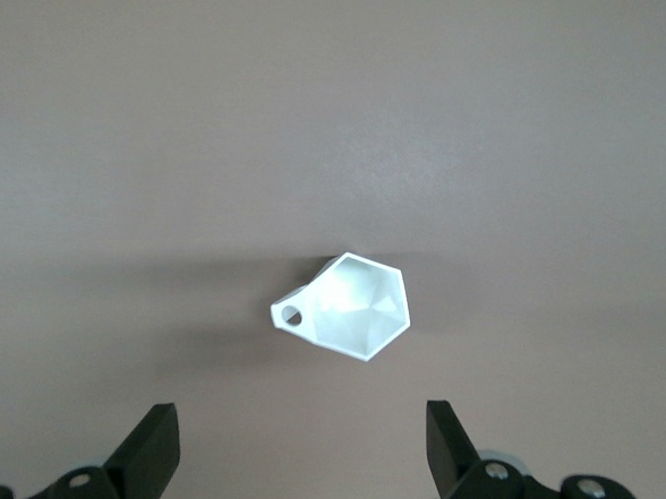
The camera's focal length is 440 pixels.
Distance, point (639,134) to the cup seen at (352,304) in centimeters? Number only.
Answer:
31.9
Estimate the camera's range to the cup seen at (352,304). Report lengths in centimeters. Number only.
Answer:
41.6
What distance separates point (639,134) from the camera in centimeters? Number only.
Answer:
41.7
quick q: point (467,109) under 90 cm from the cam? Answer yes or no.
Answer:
yes
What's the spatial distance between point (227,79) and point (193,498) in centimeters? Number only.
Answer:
42.5
